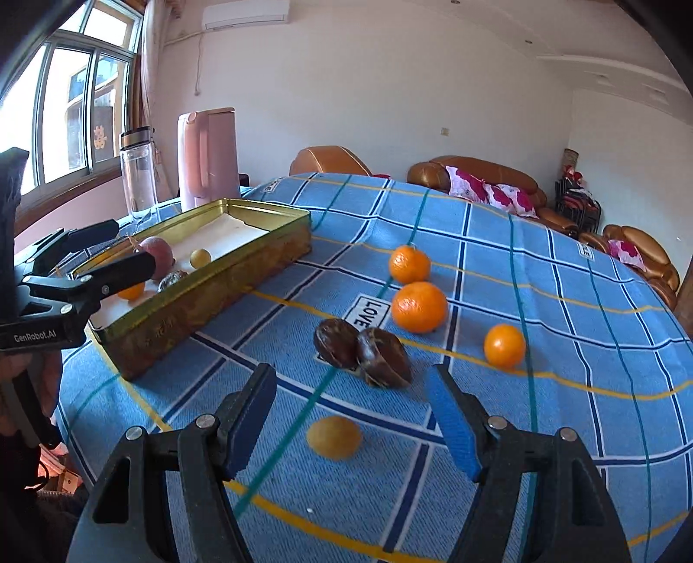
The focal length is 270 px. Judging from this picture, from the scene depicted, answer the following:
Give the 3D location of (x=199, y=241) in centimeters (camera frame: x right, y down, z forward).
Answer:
(-22.5, -8.5, 34.8)

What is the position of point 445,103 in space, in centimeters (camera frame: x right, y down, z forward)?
(103.2, -209.8, 216.2)

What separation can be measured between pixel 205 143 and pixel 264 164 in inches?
84.58

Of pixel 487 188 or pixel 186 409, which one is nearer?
pixel 186 409

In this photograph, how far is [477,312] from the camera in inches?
9.88

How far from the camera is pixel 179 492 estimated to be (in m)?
0.094

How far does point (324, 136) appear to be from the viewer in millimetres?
2177

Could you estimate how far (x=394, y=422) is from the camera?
152 mm

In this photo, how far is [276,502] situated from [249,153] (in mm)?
2621

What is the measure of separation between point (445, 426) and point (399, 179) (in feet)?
9.414

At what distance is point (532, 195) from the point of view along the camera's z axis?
2569 mm

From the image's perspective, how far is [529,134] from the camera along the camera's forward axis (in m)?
2.460

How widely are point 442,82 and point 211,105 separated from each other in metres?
2.327

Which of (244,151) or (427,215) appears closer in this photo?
(427,215)

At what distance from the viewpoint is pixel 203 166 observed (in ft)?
1.251

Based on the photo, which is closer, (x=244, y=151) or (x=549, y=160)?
(x=244, y=151)

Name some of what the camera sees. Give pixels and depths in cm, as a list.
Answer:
- blue checked tablecloth (563, 277): 29.7 cm

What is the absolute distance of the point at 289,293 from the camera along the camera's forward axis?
26.3 cm
